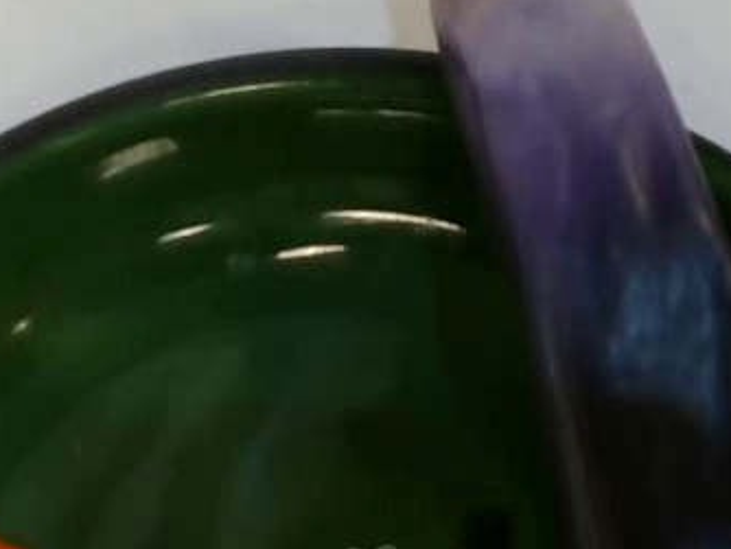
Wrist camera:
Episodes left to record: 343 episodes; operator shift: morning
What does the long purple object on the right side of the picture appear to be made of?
It appears to be made of smooth, shiny plastic.
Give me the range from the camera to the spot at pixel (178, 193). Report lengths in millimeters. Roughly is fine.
230
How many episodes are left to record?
There are 343 episodes left to record.
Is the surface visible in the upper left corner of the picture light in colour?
Yes, the surface in the upper left corner is light in colour.
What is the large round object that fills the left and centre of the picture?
A dark green plate or shallow bowl
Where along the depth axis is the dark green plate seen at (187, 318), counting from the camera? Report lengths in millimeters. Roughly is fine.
239
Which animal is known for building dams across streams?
The beaver
